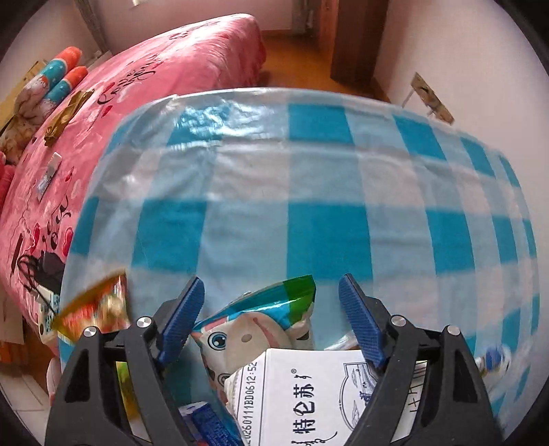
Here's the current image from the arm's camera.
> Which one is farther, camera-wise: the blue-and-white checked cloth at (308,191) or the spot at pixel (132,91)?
spot at pixel (132,91)
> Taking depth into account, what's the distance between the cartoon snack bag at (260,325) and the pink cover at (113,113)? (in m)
0.624
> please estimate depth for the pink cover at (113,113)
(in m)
0.391
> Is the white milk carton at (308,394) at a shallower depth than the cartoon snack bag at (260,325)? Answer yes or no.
yes
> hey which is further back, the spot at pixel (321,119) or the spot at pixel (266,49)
spot at pixel (266,49)
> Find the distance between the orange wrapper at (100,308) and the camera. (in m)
0.099
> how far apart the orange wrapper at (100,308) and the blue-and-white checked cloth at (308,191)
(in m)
0.172
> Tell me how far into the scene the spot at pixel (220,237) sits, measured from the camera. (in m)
0.136
